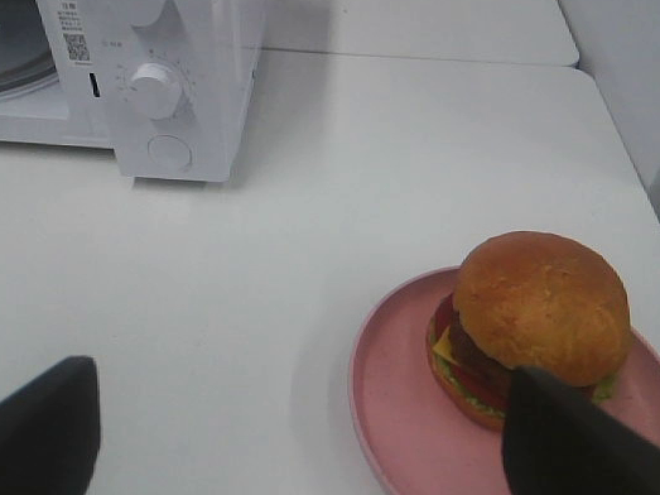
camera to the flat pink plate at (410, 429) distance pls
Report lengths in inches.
The flat pink plate at (410, 429) has a depth from the camera of 15.3in.
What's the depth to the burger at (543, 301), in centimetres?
The burger at (543, 301) is at a depth of 34.6cm.
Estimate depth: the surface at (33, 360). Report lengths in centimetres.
Looking through the camera, the surface at (33, 360) is about 41.8cm away.
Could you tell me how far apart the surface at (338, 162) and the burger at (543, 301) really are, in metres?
The burger at (543, 301) lies at a distance from the surface at (338, 162) of about 0.272m.
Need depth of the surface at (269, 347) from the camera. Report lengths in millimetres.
The camera is separated from the surface at (269, 347) by 432mm.
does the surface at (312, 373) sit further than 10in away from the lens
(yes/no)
Yes
